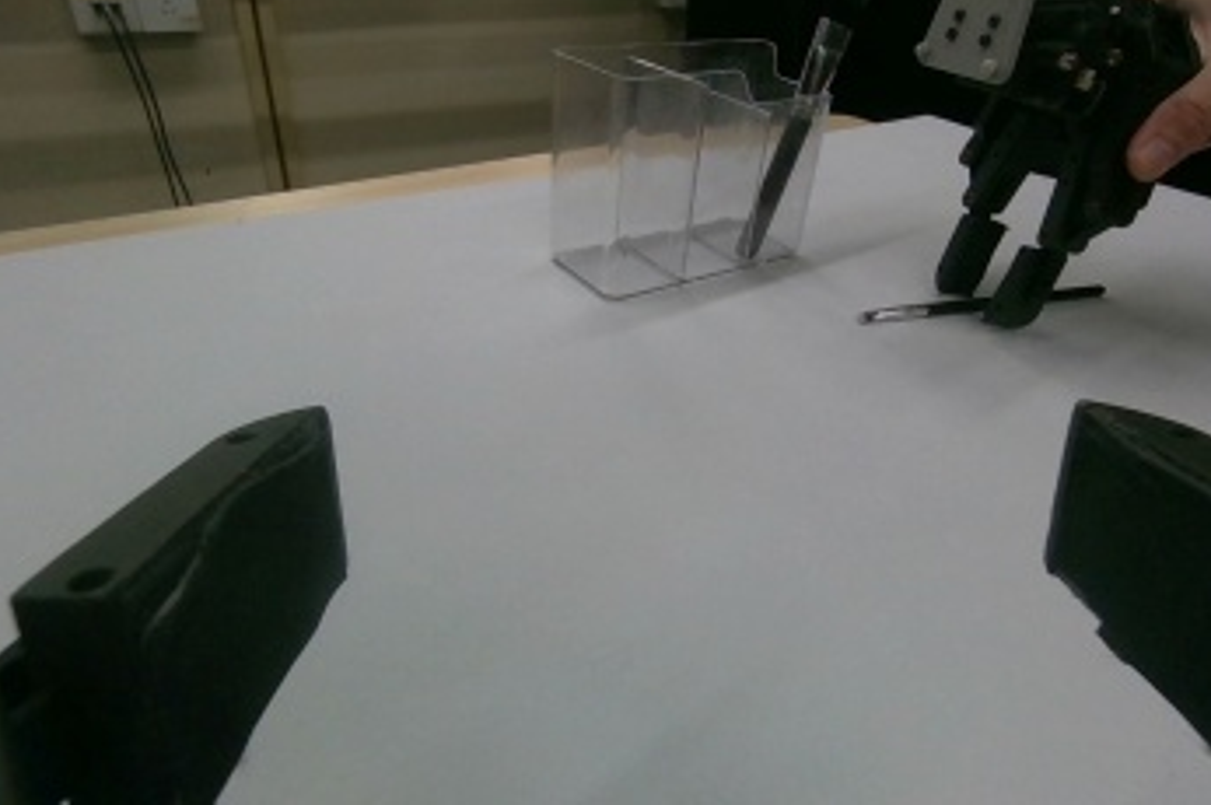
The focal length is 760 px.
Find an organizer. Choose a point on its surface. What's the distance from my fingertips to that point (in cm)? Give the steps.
Where the fingertips would meet: pixel (685, 436), depth ~ 11.4 cm
Organizer: pixel (673, 113), depth ~ 31.6 cm
Ahead = object depth - fingertip depth = 31.6 - 11.4 = 20.2 cm
Right of the fingertips ~ 1.3 cm
Down from the fingertips ~ -12.1 cm
Distance = sqrt(ahead**2 + right**2 + down**2) = sqrt(20.2**2 + 1.3**2 + (-12.1)**2) = 23.6 cm
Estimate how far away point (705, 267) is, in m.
0.374
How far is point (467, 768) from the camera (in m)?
0.167
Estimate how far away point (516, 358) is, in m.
0.309
